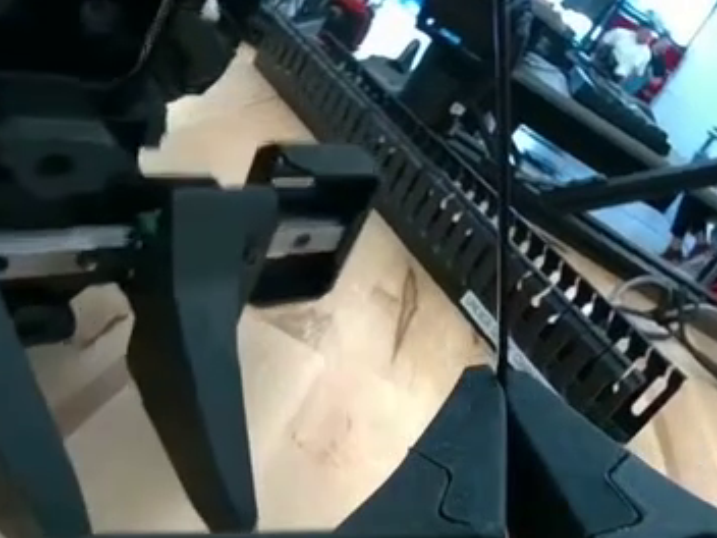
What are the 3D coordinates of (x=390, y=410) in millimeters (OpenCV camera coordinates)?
(13, 57, 266)

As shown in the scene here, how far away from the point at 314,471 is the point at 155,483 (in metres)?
0.052

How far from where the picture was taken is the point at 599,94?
2.808ft

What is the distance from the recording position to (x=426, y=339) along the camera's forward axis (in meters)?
0.328

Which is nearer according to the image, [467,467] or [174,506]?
[467,467]

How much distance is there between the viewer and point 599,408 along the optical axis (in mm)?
293

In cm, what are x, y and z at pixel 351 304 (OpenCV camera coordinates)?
(-0.3, 1.7, 31.9)

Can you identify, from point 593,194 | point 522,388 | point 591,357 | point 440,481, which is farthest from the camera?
point 593,194

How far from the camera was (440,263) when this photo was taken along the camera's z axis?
1.221 feet

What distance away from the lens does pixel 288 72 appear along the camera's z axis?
1.647 ft

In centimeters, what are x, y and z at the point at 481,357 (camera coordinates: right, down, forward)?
(6.4, 4.6, 33.8)

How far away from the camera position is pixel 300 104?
489 millimetres

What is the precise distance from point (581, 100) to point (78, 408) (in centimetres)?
80.9

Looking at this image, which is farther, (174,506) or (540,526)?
(174,506)

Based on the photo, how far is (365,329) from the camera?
12.13 inches

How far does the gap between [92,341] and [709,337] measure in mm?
471

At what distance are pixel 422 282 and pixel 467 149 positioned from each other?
23.6 centimetres

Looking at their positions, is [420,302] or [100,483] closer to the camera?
[100,483]

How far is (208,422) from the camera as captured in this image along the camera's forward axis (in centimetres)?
14.7

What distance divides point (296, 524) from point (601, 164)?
75.5cm

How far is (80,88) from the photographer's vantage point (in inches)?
6.47

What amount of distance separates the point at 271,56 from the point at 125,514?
1.354ft

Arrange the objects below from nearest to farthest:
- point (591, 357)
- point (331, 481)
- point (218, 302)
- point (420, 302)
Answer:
1. point (218, 302)
2. point (331, 481)
3. point (591, 357)
4. point (420, 302)
